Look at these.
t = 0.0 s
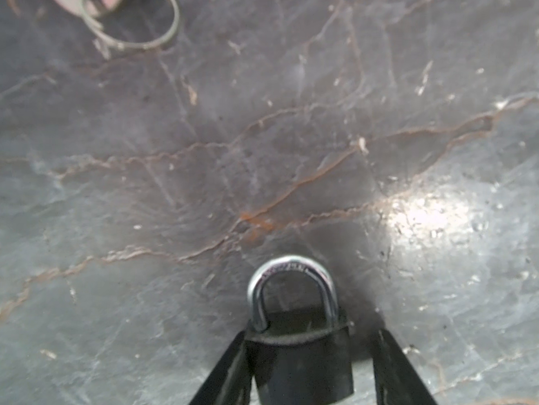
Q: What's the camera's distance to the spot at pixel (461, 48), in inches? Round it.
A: 2 inches
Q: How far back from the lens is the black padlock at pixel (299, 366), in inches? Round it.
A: 3 inches
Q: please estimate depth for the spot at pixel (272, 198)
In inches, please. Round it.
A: 3 inches
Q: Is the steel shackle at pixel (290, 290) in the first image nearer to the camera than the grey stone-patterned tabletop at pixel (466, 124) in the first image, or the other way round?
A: The grey stone-patterned tabletop
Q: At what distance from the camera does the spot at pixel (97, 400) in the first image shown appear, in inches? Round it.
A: 5 inches
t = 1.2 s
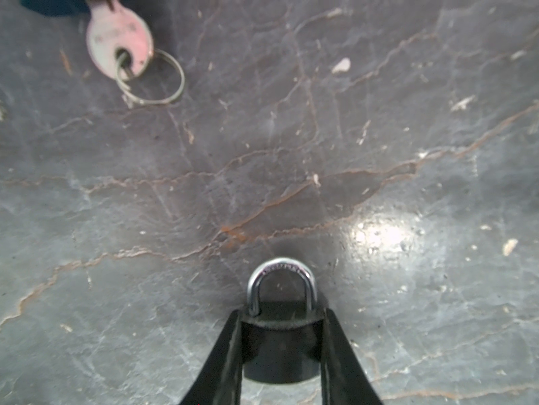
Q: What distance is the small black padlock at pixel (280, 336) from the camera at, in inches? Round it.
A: 3 inches
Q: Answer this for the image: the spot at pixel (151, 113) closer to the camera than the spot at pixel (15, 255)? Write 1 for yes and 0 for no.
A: 1
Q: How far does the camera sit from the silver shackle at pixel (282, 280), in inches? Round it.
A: 4 inches
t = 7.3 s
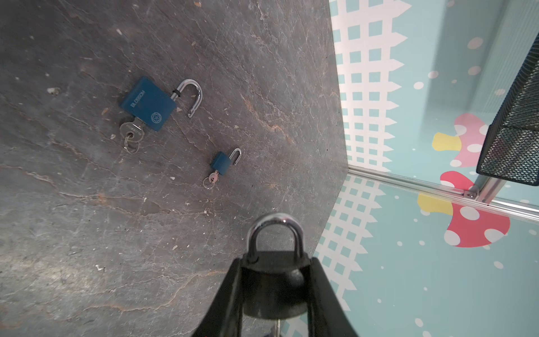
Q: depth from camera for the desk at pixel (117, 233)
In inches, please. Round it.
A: 8 inches
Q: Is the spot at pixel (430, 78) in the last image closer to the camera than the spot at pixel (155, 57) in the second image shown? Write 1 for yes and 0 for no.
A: 0
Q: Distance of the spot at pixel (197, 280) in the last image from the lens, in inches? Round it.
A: 11 inches
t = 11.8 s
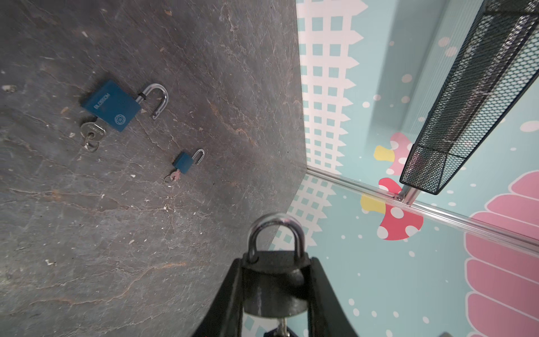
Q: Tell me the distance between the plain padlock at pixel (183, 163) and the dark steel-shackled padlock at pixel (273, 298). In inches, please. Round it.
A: 10 inches
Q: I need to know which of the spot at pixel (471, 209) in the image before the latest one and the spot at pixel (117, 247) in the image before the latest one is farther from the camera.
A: The spot at pixel (471, 209) in the image before the latest one
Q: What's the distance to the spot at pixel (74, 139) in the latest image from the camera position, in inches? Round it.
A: 7 inches
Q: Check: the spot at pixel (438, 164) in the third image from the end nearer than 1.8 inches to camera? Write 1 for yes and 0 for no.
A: 0
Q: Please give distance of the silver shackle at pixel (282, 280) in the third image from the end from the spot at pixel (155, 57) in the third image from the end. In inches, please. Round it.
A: 3 inches
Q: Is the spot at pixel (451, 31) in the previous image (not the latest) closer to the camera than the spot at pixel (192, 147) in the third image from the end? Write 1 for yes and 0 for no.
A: 0
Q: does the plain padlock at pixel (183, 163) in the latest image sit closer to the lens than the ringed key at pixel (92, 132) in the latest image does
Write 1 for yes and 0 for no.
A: 0
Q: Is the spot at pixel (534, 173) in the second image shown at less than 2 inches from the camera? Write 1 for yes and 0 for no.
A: 0
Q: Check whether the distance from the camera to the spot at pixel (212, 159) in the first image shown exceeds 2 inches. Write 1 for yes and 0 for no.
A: 1
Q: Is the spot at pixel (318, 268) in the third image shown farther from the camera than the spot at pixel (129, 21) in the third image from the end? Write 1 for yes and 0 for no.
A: 1
